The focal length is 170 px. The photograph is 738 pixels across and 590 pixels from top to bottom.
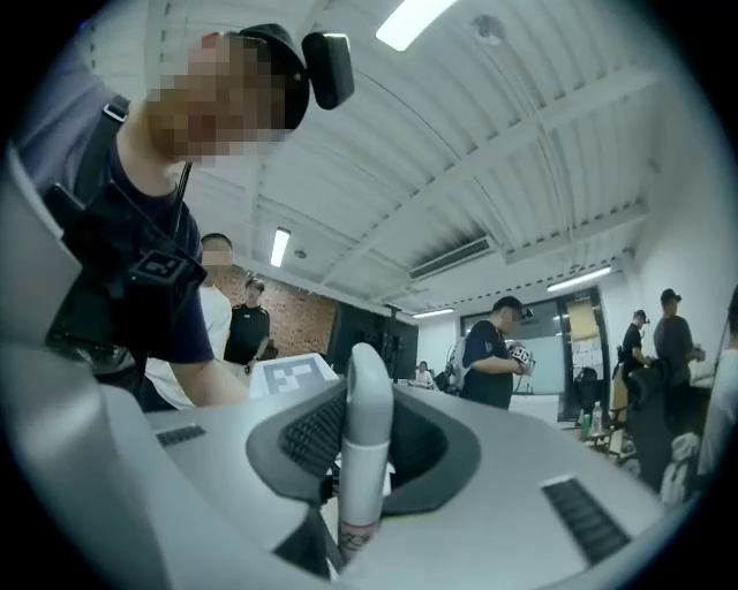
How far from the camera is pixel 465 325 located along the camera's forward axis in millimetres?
4353

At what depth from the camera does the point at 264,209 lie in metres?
2.249

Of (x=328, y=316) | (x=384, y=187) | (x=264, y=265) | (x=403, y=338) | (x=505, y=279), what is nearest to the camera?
(x=384, y=187)

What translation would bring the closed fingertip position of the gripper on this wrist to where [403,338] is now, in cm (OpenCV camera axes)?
(44.6, 51.0, 193.3)

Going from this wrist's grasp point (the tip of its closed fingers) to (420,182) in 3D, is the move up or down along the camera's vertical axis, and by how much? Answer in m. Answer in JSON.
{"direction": "up", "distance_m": 1.229}

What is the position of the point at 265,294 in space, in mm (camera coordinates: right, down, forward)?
(-2137, 59, 3393)

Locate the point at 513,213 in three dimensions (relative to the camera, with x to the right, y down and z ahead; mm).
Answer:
(1844, -979, 1692)

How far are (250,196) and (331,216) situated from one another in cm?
110.2

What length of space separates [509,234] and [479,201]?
80.6 cm

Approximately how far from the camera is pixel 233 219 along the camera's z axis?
7.901ft

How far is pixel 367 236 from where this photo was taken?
2576 mm

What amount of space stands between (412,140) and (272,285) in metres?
3.572

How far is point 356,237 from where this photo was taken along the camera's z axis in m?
2.709

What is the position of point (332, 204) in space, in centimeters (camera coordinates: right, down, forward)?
(-44.5, -114.4, 212.3)

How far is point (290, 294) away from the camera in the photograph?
12.163ft

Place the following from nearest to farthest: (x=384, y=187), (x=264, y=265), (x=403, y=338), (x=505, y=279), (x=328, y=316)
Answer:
(x=384, y=187)
(x=403, y=338)
(x=505, y=279)
(x=264, y=265)
(x=328, y=316)

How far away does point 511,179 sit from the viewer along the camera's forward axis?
51.79 inches

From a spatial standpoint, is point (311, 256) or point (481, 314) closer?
point (311, 256)

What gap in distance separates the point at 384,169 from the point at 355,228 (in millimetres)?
1039

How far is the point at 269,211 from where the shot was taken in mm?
2292

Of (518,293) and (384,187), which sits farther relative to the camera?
(518,293)

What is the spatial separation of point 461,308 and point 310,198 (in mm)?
4362

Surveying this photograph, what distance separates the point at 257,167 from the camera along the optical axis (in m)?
1.526

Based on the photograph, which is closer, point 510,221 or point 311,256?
point 510,221

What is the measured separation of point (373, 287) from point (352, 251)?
4.808ft

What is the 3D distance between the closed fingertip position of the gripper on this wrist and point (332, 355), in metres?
1.610

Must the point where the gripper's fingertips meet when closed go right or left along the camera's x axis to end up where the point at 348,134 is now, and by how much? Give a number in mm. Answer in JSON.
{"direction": "left", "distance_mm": 155}
